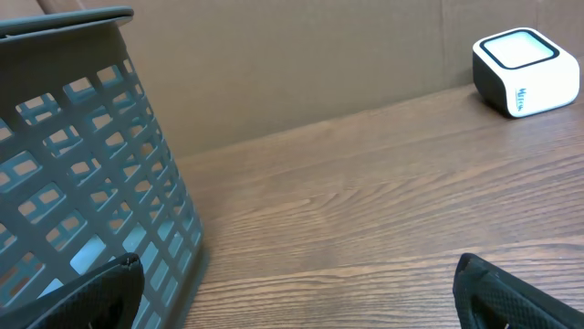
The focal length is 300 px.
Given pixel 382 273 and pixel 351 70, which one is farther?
pixel 351 70

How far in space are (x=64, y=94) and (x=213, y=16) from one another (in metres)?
0.428

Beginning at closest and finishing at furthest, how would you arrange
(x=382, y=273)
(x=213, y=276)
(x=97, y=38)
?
(x=97, y=38), (x=382, y=273), (x=213, y=276)

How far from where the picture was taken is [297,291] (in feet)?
0.951

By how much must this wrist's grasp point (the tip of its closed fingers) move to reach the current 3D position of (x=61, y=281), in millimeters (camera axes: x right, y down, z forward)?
(-138, 36, 80)

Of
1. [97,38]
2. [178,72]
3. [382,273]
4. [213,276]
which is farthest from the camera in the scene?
[178,72]

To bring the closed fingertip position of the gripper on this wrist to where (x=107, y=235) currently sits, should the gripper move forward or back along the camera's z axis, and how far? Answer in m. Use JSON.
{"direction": "forward", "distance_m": 0.117}

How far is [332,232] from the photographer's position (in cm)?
34.2

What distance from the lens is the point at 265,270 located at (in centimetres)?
32.5

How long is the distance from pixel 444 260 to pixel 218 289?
0.762 feet

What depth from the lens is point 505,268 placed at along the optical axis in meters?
0.244

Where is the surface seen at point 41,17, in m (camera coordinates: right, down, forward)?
(-0.146, -0.085, 0.169)

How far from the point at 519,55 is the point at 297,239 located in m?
0.399

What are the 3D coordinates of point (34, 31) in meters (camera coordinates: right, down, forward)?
(-0.147, -0.076, 0.166)

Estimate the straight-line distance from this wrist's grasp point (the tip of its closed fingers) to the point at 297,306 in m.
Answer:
0.206

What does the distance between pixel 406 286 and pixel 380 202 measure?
11.8cm

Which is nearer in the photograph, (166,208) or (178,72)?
(166,208)

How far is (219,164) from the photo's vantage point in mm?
600

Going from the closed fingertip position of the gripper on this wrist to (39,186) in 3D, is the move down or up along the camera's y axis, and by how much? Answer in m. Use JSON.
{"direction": "up", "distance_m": 0.021}

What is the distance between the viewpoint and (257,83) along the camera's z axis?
2.003 feet

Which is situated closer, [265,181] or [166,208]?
[166,208]

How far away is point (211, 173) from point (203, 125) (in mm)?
155

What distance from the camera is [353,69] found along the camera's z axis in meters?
0.570

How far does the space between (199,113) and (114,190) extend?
1.512ft

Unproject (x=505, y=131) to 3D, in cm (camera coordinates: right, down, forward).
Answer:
(28.6, -4.6, 39.7)

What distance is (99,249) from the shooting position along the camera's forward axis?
0.212 metres

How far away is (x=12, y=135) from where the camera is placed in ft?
0.532
